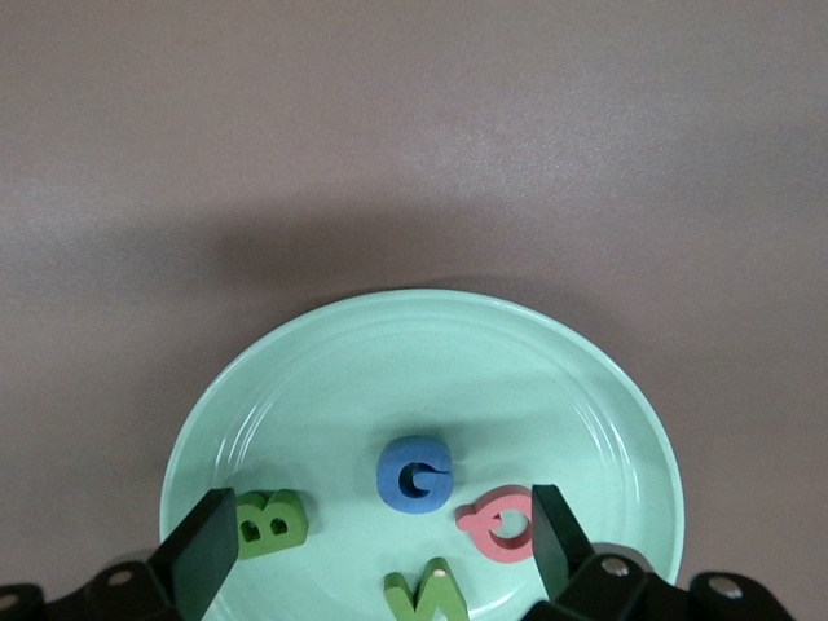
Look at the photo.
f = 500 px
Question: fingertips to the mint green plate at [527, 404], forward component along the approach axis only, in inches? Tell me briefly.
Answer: Approximately 1.5 inches.

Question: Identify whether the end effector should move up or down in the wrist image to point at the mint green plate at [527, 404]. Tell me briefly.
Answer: Up, in the camera frame.

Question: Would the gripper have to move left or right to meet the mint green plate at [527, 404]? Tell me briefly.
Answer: It's right for the mint green plate at [527, 404].

